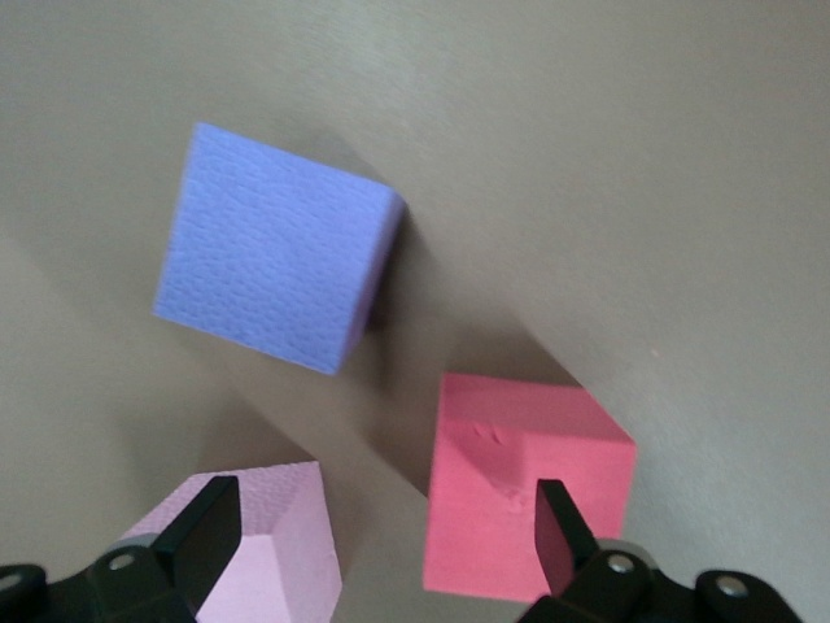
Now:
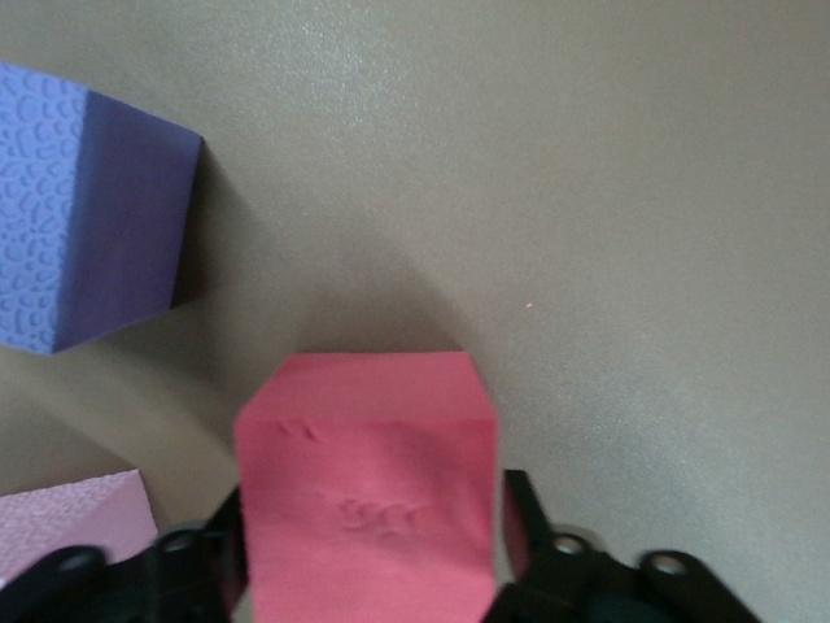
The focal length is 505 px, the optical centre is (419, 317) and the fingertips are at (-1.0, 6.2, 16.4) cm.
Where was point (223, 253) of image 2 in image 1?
[406, 294]
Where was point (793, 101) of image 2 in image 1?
out of view
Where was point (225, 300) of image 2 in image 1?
[401, 331]
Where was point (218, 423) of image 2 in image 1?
[385, 429]
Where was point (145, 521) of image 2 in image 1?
[322, 504]
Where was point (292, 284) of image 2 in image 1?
[448, 322]
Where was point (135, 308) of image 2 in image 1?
[355, 336]
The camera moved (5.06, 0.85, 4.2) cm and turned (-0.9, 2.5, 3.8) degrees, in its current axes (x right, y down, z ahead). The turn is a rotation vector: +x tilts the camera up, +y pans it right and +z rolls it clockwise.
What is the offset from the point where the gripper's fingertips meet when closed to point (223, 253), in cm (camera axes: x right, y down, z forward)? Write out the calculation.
Match in image 1: (406, 294)
Lens distortion: small
With the camera's turn undone = (406, 294) rotated by (0.9, -2.5, -3.8) degrees = (382, 288)
Parallax in x = 382 - 223 = 159 px
Pixels from centre = 382 - 419 = -37 px
Depth = (focal length * move right - pixels from centre * move ahead) / parallax = (505 * 5.06 - (-37) * 4.2) / 159 = (2555.3 - (-155.4)) / 159 = 2710.7 / 159 = 17.0 cm
Right of the camera = (x - centre x) * depth / focal length = (223 - 419) * 17.0 / 505 = -6.6 cm
Down from the camera = (y - centre y) * depth / focal length = (253 - 317) * 17.0 / 505 = -2.2 cm
From the fingertips = (right, down, depth) - fingertips = (-6.6, -2.2, 17.0) - (-1.0, 6.2, 16.4) = (-5.6, -8.4, 0.6) cm
Between the fingers? no
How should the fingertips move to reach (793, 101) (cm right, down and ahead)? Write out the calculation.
Match in image 1: out of view, so can't triangulate
Depth by eye ~ 16.2 cm
Right of the camera = (x - centre x) * depth / focal length = (793 - 419) * 16.2 / 505 = 12.0 cm
Down from the camera = (y - centre y) * depth / focal length = (101 - 317) * 16.2 / 505 = -6.9 cm
From the fingertips = (right, down, depth) - fingertips = (12.0, -6.9, 16.2) - (-1.0, 6.2, 16.4) = (13.0, -13.1, -0.2) cm
Between the fingers? no
